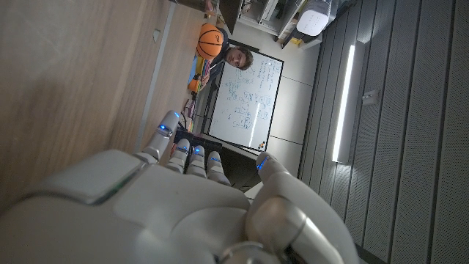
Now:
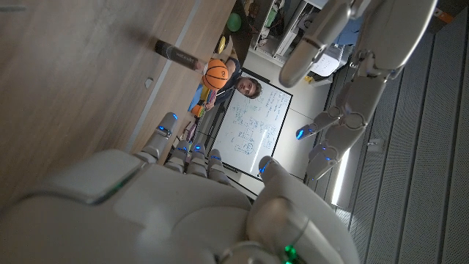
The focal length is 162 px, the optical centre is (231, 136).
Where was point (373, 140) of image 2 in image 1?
[367, 93]
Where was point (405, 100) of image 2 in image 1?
[397, 46]
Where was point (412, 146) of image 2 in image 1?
[407, 91]
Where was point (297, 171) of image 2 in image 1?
[295, 137]
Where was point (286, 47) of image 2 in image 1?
[271, 10]
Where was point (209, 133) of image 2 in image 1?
[204, 114]
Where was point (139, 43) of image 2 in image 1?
out of view
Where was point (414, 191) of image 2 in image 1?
[410, 133]
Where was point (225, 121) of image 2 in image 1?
[219, 99]
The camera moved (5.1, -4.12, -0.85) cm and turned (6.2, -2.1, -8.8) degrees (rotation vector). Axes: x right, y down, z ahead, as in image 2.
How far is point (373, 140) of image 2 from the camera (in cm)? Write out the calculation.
Same point in image 1: (367, 93)
Lens distortion: small
Corrected for the turn = (367, 93) rotated by (-6.2, 2.1, 8.8) degrees = (379, 132)
Parallax in y = 132 - 140 = -8 px, too small to triangulate
Depth ~ 146.6 cm
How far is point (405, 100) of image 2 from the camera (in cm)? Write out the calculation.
Same point in image 1: (397, 46)
Lens distortion: small, but non-square pixels can throw off triangulation
Depth ~ 132.7 cm
